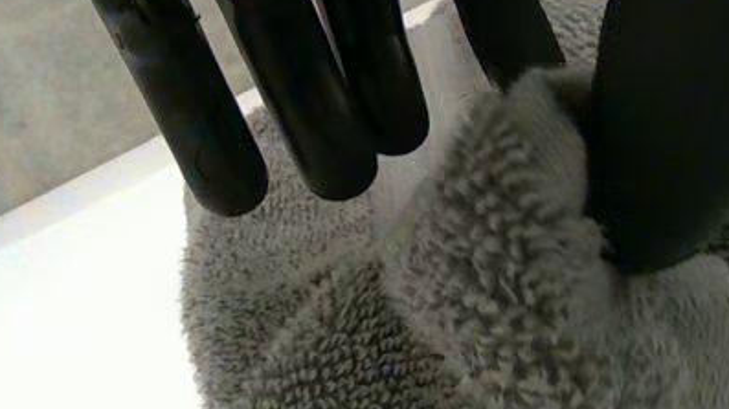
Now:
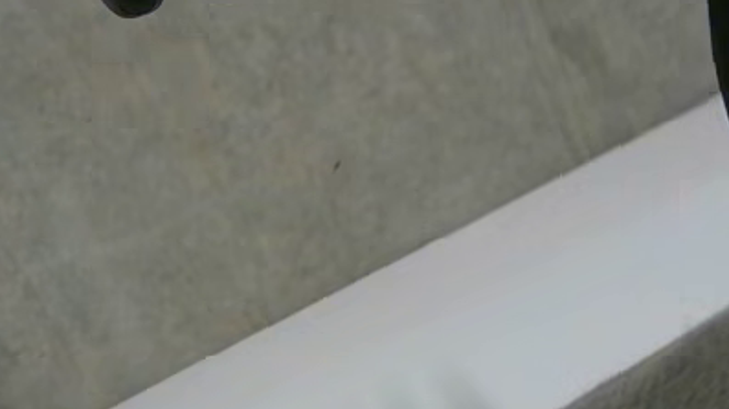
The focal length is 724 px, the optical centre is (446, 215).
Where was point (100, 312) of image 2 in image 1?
[14, 97]
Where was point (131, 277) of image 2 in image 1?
[44, 61]
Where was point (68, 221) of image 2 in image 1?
out of view
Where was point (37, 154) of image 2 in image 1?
out of view
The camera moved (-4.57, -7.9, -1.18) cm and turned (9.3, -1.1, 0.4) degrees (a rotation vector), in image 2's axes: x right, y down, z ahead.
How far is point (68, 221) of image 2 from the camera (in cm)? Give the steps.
Same point in image 1: out of view, so can't triangulate
Estimated depth ≈ 57.9 cm
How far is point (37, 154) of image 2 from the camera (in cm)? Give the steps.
Same point in image 1: out of view, so can't triangulate
Estimated depth ≈ 56.5 cm
